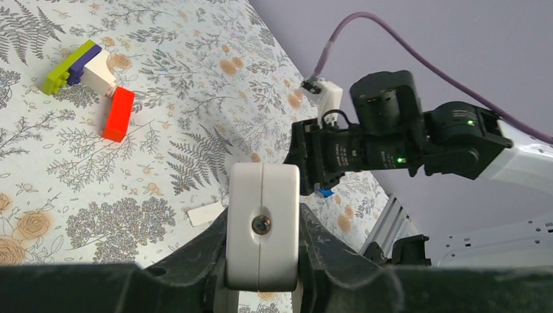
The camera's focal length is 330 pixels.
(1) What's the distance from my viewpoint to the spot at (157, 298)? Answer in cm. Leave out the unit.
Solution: 4
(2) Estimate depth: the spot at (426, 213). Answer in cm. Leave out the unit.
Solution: 86
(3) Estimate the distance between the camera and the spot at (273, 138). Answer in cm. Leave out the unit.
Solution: 67
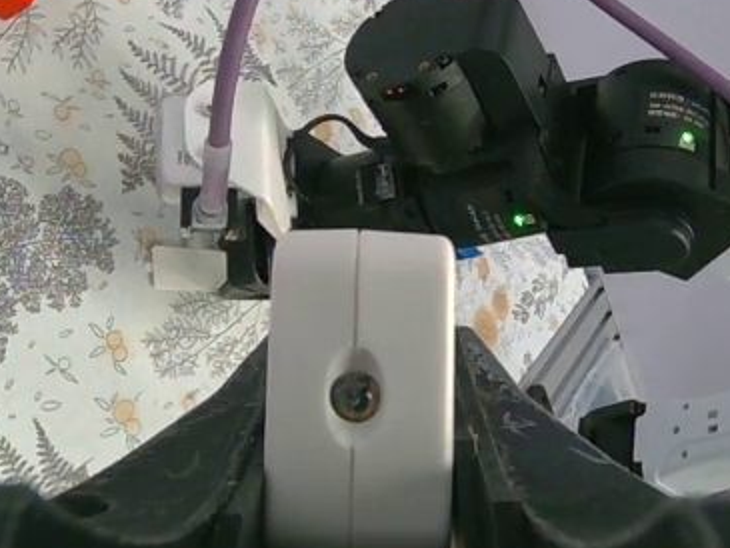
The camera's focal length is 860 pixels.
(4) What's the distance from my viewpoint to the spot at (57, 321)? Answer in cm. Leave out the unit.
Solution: 42
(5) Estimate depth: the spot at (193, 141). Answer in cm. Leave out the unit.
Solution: 34
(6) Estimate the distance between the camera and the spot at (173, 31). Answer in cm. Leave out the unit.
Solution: 51
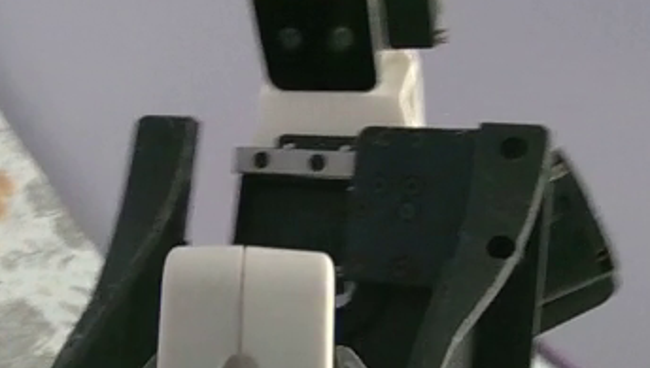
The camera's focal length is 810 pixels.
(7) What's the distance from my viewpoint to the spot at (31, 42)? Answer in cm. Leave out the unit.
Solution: 83
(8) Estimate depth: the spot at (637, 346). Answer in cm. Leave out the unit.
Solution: 81
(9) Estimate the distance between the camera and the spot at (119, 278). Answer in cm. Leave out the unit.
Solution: 23
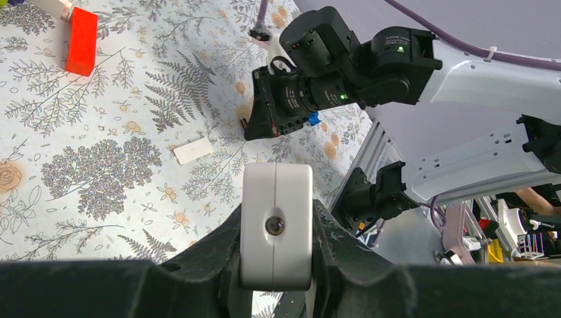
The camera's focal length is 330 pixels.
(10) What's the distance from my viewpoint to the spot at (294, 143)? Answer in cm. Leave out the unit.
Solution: 63
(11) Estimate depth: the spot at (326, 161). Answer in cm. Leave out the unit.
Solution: 68
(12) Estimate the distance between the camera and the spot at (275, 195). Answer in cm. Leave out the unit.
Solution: 9
